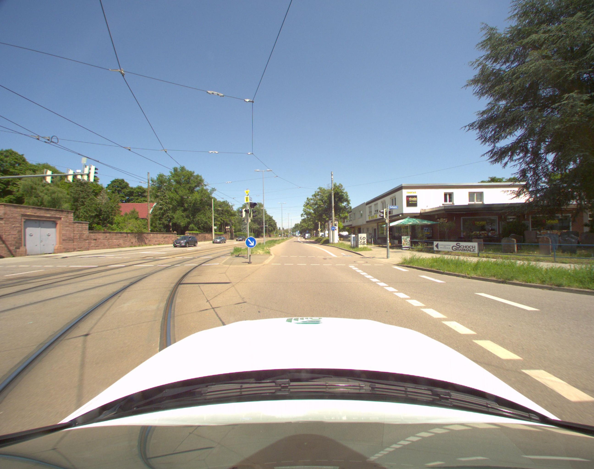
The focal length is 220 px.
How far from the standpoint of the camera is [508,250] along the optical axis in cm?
1257

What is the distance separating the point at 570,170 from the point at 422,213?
11.4 metres

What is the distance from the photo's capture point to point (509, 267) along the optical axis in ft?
26.9

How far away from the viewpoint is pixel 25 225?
1751cm

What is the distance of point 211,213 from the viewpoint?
212 feet

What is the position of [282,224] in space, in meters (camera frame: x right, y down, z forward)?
(-5.03, -2.23, 60.41)

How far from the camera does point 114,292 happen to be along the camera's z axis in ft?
21.1

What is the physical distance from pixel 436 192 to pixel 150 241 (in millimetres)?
38053

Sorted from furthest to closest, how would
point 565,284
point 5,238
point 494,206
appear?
1. point 494,206
2. point 5,238
3. point 565,284

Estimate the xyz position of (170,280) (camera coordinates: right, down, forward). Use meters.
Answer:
(-4.70, 1.69, 8.02)

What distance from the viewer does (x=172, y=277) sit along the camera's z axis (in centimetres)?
854

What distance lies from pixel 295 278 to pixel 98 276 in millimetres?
8399

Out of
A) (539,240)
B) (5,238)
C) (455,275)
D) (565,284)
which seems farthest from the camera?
(5,238)

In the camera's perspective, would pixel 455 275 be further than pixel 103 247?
No

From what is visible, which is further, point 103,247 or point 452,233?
point 103,247

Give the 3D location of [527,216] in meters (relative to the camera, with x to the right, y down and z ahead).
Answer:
(21.33, -1.53, 20.96)

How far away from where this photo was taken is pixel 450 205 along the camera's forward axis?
25.1m

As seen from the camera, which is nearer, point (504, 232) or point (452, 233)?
point (504, 232)

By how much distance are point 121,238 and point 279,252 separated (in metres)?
21.0

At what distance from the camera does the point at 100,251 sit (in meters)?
23.3

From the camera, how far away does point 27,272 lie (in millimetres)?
10688

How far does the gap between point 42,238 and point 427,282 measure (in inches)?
1120

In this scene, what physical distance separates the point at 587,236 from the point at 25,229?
38996mm
